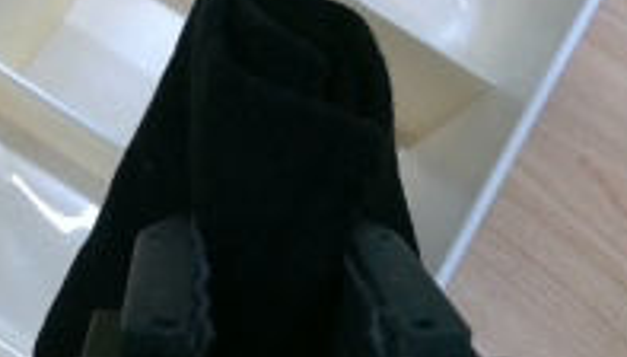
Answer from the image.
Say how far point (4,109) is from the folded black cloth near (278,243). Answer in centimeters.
12.9 cm

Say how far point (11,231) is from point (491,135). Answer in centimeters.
13.0 cm

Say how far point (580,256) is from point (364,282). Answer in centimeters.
16.1 cm

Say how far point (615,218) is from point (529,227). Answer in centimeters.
3.0 cm

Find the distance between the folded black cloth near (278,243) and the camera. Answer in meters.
0.092 m

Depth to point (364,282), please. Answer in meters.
0.089 m

